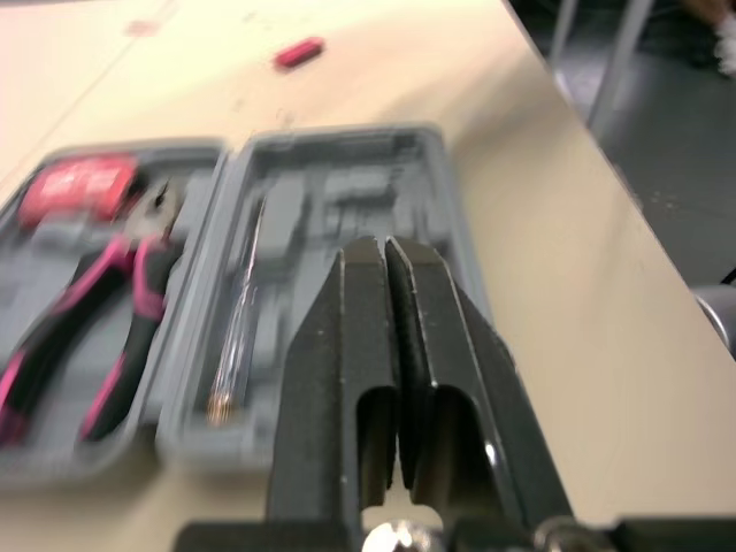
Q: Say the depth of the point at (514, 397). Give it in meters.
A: 0.060 meters
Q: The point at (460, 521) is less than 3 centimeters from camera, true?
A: no
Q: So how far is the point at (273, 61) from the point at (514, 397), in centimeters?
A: 42.9 centimeters
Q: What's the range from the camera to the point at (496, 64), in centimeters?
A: 39.8 centimeters
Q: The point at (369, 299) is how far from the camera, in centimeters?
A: 6.8 centimeters
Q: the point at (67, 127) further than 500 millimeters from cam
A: no
